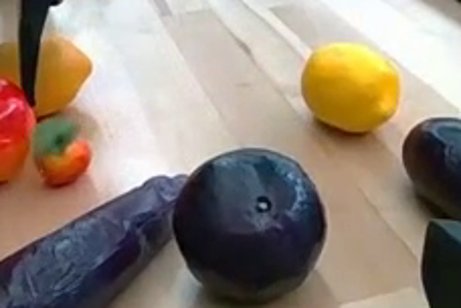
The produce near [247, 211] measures 0.06 metres across.
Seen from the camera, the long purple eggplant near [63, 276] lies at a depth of 0.29 metres.
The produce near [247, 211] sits 0.28 metres from the camera.
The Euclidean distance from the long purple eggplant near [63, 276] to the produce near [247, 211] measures 0.09 metres.
